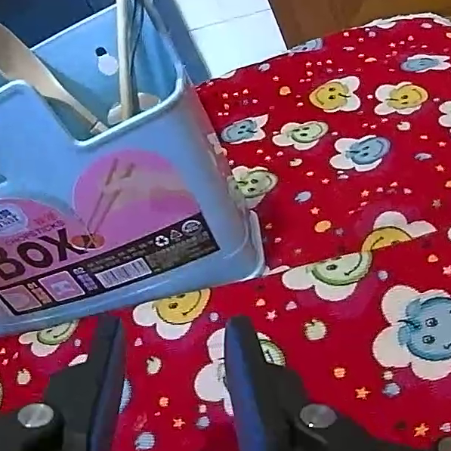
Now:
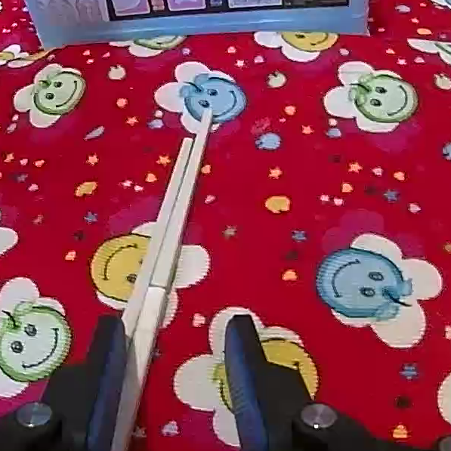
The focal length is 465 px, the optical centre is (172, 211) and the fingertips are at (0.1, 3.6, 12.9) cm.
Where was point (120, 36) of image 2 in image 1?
[28, 327]
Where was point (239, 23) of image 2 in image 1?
[120, 298]
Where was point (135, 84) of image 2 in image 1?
[37, 389]
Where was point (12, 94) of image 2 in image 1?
out of view
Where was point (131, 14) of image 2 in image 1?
[28, 309]
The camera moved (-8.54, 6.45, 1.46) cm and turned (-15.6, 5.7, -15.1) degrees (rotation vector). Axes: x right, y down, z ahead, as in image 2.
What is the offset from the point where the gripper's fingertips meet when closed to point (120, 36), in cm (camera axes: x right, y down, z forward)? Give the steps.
In image 1: (28, 327)
Lens distortion: large, but it has little effect on this depth
Without the rotation = (28, 327) rotated by (15.6, -5.7, 15.1) degrees = (-30, 153)
Parallax in x = -30 − 120 = -150 px
Pixels from centre = -30 − 172 = -202 px
Depth = (focal length × move right − pixels from centre × move ahead) / parallax = (465 × (-8.54) − (-202) × 1.46) / (-150) = (-3971.1 − (-294.92)) / (-150) = -3676.18 / (-150) = 24.5 cm
Right of the camera ≈ -2.9 cm
Down from the camera ≈ -9.8 cm
Offset = (right, down, depth) − fingertips = (-2.9, -9.8, 24.5) − (0.1, 3.6, 12.9) = (-3.0, -13.4, 11.6) cm
Would closing now pinch that exact spot? no
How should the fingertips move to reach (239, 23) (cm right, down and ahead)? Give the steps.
In image 1: (120, 298)
Lens distortion: large, but it has little effect on this depth
Without the rotation = (120, 298) rotated by (15.6, -5.7, 15.1) degrees = (69, 149)
Parallax in x = 69 − 239 = -170 px
Pixels from centre = 69 − 172 = -103 px
Depth = (focal length × move right − pixels from centre × move ahead) / parallax = (465 × (-8.54) − (-103) × 1.46) / (-170) = (-3971.1 − (-150.38)) / (-170) = -3820.72 / (-170) = 22.5 cm
Right of the camera ≈ 3.4 cm
Down from the camera ≈ -9.8 cm
Offset = (right, down, depth) − fingertips = (3.4, -9.8, 22.5) − (0.1, 3.6, 12.9) = (3.3, -13.4, 9.6) cm
Would closing now pinch that exact spot? no
